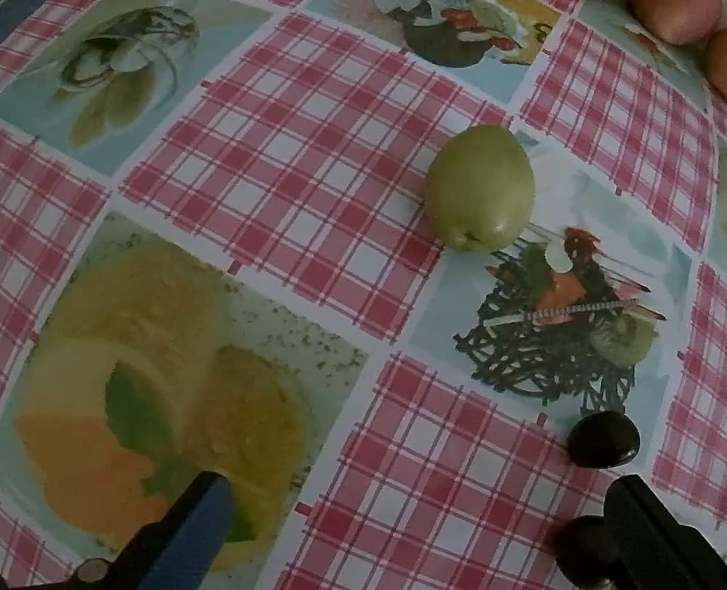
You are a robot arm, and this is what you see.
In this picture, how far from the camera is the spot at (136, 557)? The camera is 67 mm from the spot at (136, 557).
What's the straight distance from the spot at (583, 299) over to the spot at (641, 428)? Roughly 62 mm in a straight line.
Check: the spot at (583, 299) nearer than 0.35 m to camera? yes
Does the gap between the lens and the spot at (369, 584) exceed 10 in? no
